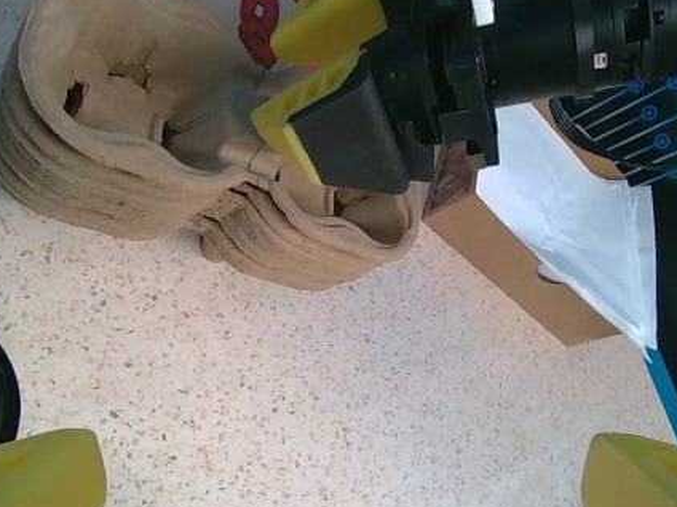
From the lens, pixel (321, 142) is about 24.3 centimetres away.
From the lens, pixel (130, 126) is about 30.6 centimetres away.
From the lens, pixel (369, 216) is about 35.3 centimetres away.
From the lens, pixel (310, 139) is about 24.3 centimetres away.
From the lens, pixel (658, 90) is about 70.5 centimetres away.
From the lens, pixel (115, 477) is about 30.5 centimetres away.
